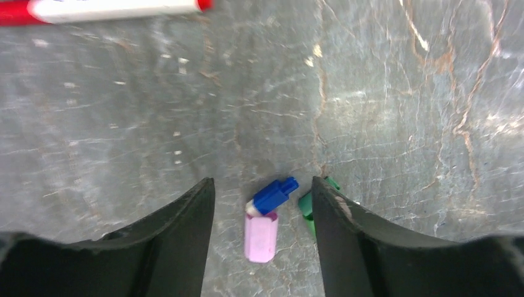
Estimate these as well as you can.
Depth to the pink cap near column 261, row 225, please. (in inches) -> Maybe 7.2 in.
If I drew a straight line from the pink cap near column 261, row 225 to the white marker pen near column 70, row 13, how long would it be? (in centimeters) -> Somewhere around 16.4 cm.
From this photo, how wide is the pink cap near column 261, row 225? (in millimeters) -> I'd say 22 mm.
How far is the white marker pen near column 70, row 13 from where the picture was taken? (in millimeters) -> 137 mm, roughly.
